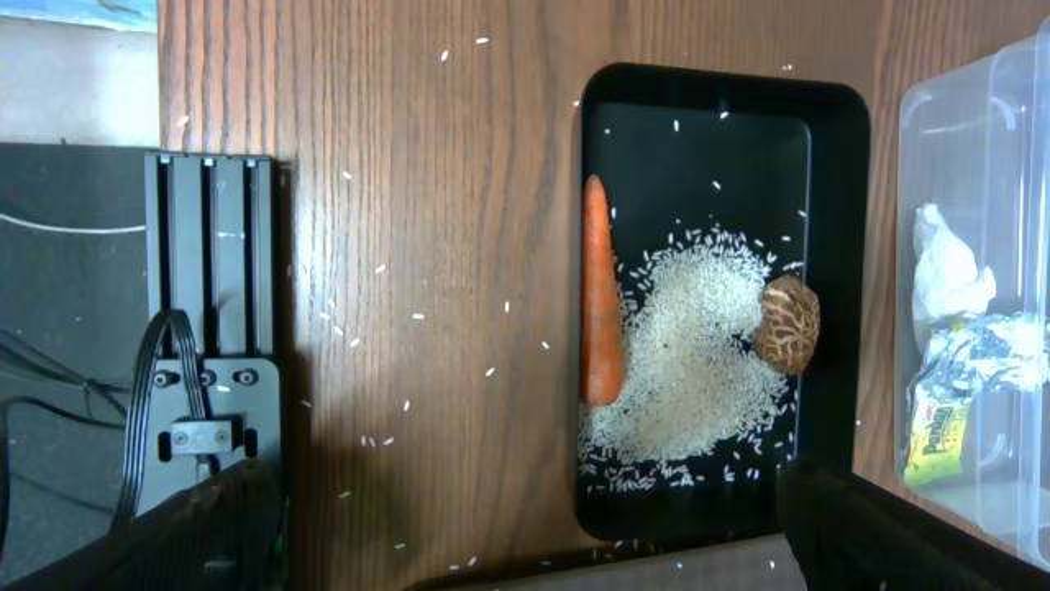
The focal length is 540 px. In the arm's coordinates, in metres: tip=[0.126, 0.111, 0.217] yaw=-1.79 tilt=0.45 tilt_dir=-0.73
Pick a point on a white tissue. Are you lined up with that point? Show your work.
White tissue: pixel (954, 289)
Going straight down, the gripper lands at: (439, 326)
Gap right in the picture ~ 0.347 m
Gap up in the picture ~ 0.025 m
Picture right, in the arm's axes = (cos(yaw), sin(yaw)) = (cos(-1.79), sin(-1.79)) = (-0.217, -0.976)
Picture up, in the arm's axes = (-sin(yaw), cos(yaw)) = (0.976, -0.217)
Move = gap right * picture right + gap up * picture up = 0.347 * (-0.217, -0.976) + 0.025 * (0.976, -0.217) = (-0.051, -0.344) m
New position = tip + move = (0.126, 0.111) + (-0.051, -0.344) = (0.075, -0.233) m
Length of the move = sqrt((-0.051)**2 + (-0.344)**2) = 0.348 m
Lined up (within 0.02 m)? 0.348 >= 0.02, so no
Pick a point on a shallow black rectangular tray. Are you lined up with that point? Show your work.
Shallow black rectangular tray: pixel (781, 150)
Going straight down, the gripper lands at: (439, 326)
Gap right in the picture ~ 0.222 m
Gap up in the picture ~ 0.116 m
Picture right, in the arm's axes = (cos(yaw), sin(yaw)) = (cos(-1.79), sin(-1.79)) = (-0.217, -0.976)
Picture up, in the arm's axes = (-sin(yaw), cos(yaw)) = (0.976, -0.217)
Move = gap right * picture right + gap up * picture up = 0.222 * (-0.217, -0.976) + 0.116 * (0.976, -0.217) = (0.065, -0.242) m
New position = tip + move = (0.126, 0.111) + (0.065, -0.242) = (0.191, -0.131) m
Length of the move = sqrt(0.065**2 + (-0.242)**2) = 0.251 m
Lined up (within 0.02 m)? 0.251 >= 0.02, so no
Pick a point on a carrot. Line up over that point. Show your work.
Carrot: pixel (602, 342)
Going straight down, the gripper lands at: (439, 326)
Gap right in the picture ~ 0.092 m
Gap up in the picture ~ -0.006 m
Picture right, in the arm's axes = (cos(yaw), sin(yaw)) = (cos(-1.79), sin(-1.79)) = (-0.217, -0.976)
Picture up, in the arm's axes = (-sin(yaw), cos(yaw)) = (0.976, -0.217)
Move = gap right * picture right + gap up * picture up = 0.092 * (-0.217, -0.976) + (-0.006) * (0.976, -0.217) = (-0.026, -0.088) m
New position = tip + move = (0.126, 0.111) + (-0.026, -0.088) = (0.100, 0.023) m
Length of the move = sqrt((-0.026)**2 + (-0.088)**2) = 0.092 m
Lined up already (within 0.02 m)? 0.092 >= 0.02, so no
